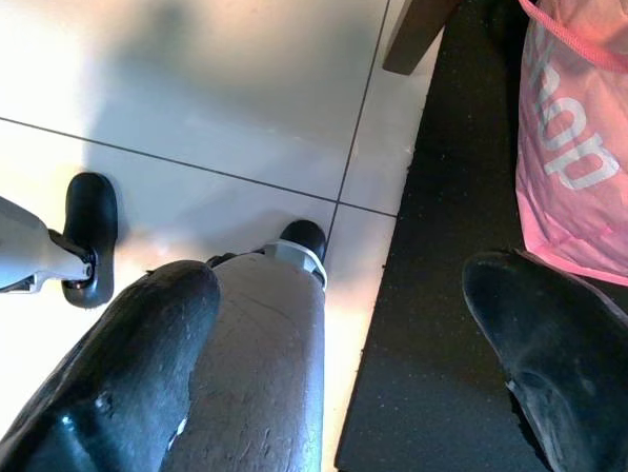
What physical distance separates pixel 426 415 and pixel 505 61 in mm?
502

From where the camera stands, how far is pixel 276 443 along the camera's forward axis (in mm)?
104

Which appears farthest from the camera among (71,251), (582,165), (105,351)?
(71,251)

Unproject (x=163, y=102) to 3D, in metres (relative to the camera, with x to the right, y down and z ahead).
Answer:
(-0.208, -0.185, 0.581)

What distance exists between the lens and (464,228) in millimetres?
587

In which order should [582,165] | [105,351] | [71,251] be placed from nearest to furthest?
[105,351], [582,165], [71,251]

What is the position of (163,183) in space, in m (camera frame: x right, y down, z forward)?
(-0.215, -0.075, 0.602)

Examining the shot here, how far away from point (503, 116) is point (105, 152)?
55.9 cm

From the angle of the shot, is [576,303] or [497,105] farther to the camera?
[497,105]

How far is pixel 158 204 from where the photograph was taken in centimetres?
60.3

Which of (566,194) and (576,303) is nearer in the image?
(576,303)

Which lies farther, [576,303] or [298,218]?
[298,218]

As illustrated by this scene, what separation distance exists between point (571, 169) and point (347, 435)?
448 mm

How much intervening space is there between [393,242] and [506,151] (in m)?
0.196

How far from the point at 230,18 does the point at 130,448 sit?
24.42 inches

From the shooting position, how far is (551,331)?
0.073 meters

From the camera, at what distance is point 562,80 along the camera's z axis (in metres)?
0.368

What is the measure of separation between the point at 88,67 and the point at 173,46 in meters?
0.121

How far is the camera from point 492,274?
91 mm

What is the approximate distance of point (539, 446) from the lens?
0.080 metres

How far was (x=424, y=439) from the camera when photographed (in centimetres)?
60.1

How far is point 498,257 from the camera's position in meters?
0.090

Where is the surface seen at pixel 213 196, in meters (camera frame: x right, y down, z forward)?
(-0.144, -0.057, 0.604)
